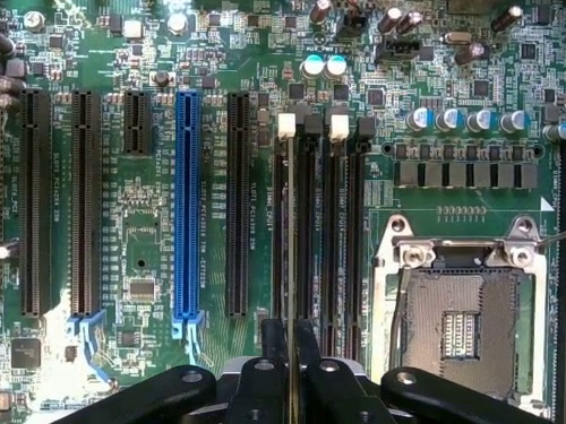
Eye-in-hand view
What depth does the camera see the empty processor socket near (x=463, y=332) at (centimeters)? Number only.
19.7

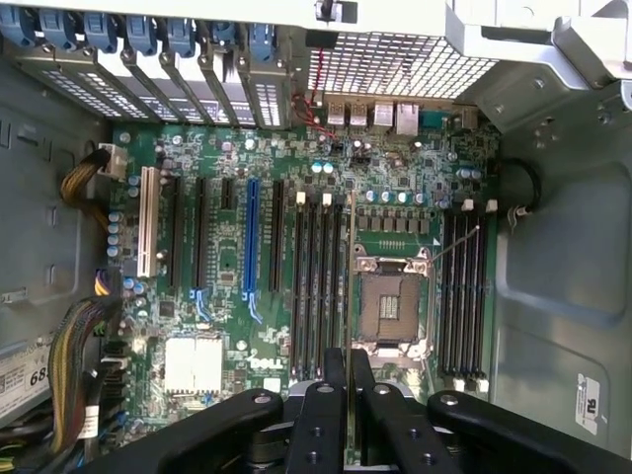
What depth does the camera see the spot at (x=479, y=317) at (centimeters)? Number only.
32.9

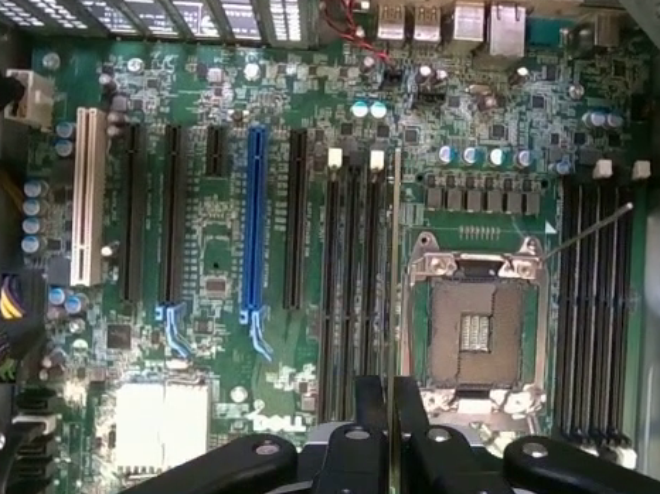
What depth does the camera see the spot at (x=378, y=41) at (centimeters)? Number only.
27.7

